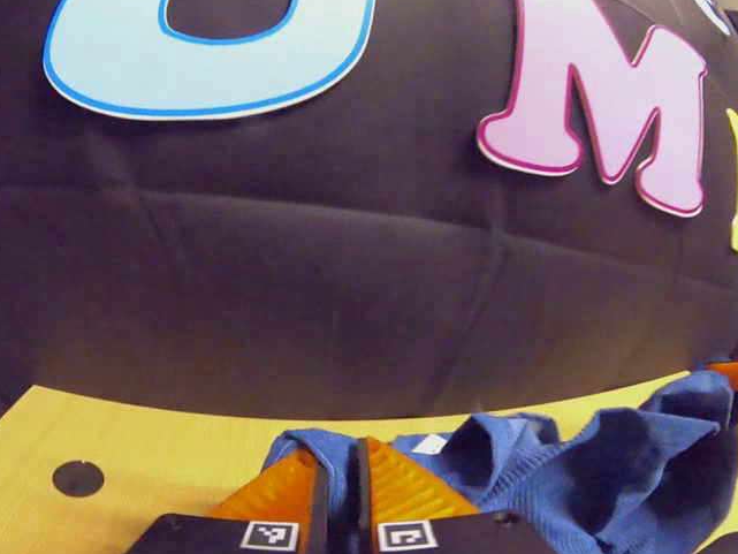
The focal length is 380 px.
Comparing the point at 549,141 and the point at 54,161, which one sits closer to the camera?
the point at 54,161

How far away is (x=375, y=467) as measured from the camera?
10.6cm

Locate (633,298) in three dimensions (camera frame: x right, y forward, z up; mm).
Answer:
(334, 374, -29)

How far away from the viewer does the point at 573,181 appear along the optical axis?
289 mm

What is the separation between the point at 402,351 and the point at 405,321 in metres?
0.033

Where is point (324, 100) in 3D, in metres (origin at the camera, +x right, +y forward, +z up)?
(-0.028, 0.220, 0.134)

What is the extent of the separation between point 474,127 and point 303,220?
151 mm

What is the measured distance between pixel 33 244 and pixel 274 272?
0.647 ft

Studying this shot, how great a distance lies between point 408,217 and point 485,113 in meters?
0.112

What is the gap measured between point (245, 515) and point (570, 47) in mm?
411

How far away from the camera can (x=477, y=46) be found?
222 millimetres

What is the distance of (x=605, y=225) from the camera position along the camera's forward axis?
315mm

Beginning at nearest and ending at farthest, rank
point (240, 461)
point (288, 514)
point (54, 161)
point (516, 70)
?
point (288, 514)
point (54, 161)
point (516, 70)
point (240, 461)

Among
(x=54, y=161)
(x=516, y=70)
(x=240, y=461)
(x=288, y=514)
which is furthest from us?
(x=240, y=461)

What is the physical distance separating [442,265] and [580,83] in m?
0.237

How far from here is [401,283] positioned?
282 mm

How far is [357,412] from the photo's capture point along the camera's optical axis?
1.085 feet

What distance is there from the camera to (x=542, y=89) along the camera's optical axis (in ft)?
0.817

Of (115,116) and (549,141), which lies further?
(549,141)

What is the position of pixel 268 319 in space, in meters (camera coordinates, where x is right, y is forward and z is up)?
(-0.075, 0.268, -0.036)

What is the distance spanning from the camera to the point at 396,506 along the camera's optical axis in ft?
0.268

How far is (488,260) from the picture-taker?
11.51 inches
